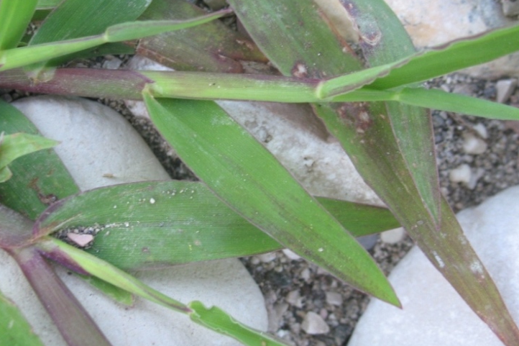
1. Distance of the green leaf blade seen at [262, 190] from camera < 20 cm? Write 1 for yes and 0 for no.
1
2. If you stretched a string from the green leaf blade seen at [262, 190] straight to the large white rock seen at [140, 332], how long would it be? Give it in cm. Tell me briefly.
Looks like 2.3 cm.
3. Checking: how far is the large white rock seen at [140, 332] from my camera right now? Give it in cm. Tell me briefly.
It's about 11.1 cm away.
